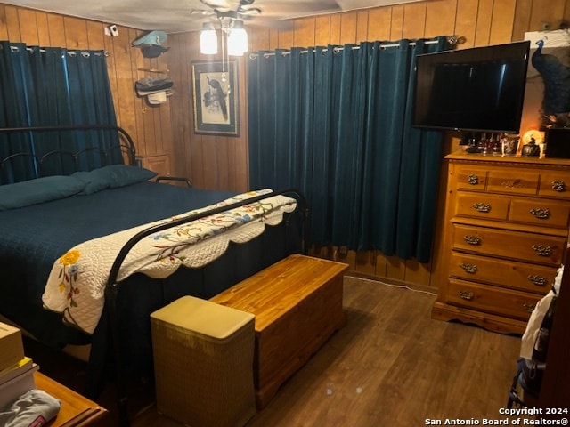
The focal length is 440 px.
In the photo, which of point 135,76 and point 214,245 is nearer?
point 214,245

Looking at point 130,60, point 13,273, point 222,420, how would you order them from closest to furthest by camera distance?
point 222,420, point 13,273, point 130,60

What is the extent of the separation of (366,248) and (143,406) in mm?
2142

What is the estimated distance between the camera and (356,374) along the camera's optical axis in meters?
2.44

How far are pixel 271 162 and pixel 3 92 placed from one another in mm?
2158

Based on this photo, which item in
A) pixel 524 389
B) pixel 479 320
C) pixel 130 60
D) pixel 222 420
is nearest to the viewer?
pixel 524 389

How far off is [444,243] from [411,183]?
614 mm

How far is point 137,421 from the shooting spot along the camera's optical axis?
82.3 inches

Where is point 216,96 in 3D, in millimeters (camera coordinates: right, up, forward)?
(-660, 1134, 4297)

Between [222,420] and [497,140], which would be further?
[497,140]

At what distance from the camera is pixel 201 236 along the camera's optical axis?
225 cm

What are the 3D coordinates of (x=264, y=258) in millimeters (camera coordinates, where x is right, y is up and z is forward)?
(-134, -289, 2852)

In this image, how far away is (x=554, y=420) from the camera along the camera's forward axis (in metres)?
1.37

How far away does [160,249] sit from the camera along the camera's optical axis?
2.06 m

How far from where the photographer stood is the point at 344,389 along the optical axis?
2.32m

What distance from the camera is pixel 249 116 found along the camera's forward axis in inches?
160

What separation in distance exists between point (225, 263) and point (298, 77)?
1.90m

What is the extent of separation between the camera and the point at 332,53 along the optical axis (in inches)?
139

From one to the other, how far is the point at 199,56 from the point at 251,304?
293 centimetres

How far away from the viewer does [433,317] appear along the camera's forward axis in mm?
3064

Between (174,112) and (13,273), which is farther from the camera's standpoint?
(174,112)

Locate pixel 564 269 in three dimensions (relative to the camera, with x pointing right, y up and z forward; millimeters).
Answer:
(788, -160, 1253)

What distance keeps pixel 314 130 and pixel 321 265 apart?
1.39m
